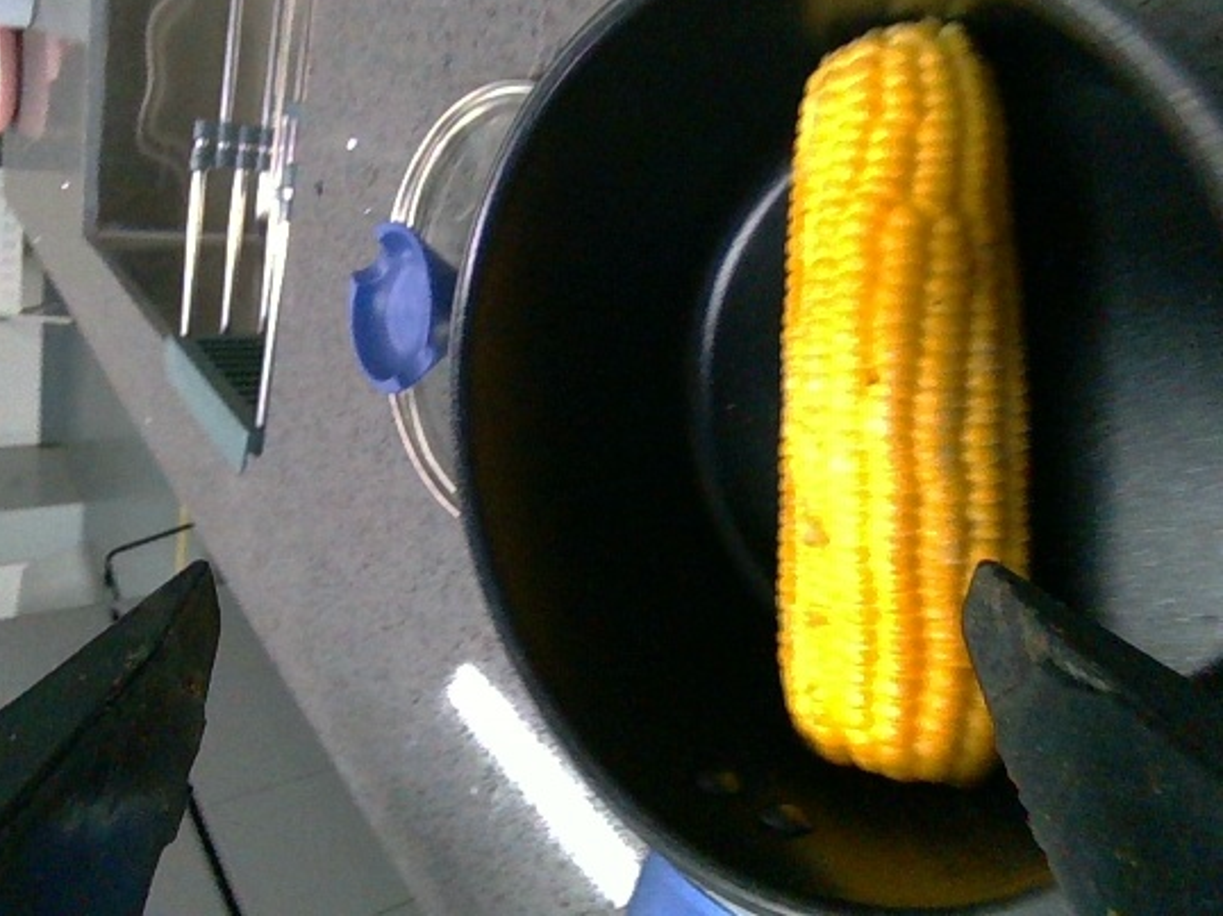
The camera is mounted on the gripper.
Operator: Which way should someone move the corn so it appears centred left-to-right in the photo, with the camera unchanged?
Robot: Left
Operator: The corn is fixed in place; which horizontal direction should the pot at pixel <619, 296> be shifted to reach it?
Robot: Right
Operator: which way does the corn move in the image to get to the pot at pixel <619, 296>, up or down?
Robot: Up
